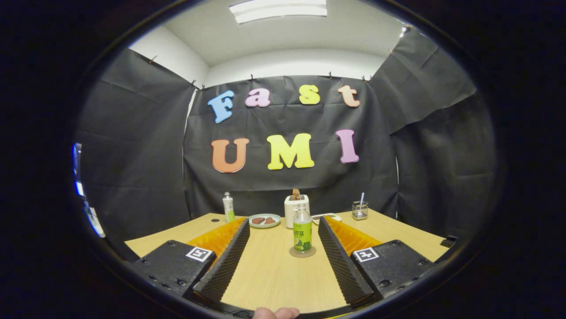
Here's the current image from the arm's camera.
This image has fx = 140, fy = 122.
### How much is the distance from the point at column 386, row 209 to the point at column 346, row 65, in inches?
I get 71.2 in.

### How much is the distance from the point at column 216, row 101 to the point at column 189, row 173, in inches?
I get 30.2 in.

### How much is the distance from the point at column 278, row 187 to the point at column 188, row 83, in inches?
I get 56.5 in.

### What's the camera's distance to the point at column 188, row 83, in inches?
Close to 36.6 in.

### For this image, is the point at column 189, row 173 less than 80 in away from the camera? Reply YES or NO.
YES.

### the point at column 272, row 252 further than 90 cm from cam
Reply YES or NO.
NO.

